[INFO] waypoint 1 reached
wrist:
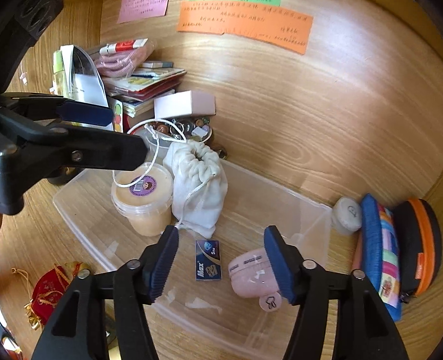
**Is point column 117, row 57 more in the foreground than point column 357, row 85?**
no

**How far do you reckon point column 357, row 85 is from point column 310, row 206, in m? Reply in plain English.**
They're about 0.182 metres apart.

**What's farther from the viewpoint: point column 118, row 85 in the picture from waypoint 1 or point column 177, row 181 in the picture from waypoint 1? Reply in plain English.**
I'd go with point column 118, row 85 in the picture from waypoint 1.

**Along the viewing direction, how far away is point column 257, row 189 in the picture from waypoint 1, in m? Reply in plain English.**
The depth is 0.198 metres.

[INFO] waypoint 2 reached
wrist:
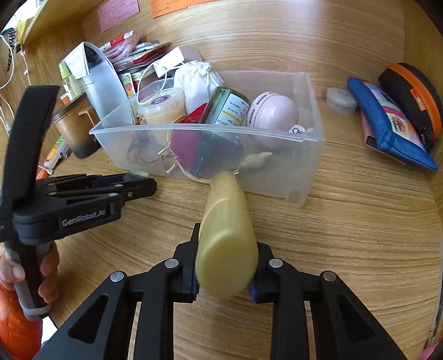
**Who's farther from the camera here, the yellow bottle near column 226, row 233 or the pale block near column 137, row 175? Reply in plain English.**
That's the pale block.

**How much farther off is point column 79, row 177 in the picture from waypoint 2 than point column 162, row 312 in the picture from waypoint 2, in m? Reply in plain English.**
Point column 79, row 177 in the picture from waypoint 2 is 0.101 metres farther back.

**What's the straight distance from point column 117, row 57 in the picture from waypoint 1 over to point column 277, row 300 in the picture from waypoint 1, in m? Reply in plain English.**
~0.390 metres

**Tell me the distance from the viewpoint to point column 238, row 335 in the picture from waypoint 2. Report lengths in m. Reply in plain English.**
It's about 0.090 metres away.

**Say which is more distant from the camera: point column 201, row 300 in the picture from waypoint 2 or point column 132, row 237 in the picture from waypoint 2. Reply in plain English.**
It would be point column 132, row 237 in the picture from waypoint 2.

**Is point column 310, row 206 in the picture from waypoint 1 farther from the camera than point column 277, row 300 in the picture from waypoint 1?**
yes

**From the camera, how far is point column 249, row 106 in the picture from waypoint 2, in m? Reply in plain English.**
The camera is 0.171 metres from point column 249, row 106 in the picture from waypoint 2.

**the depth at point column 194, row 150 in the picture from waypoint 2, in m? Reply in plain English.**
Roughly 0.149 metres from the viewpoint.

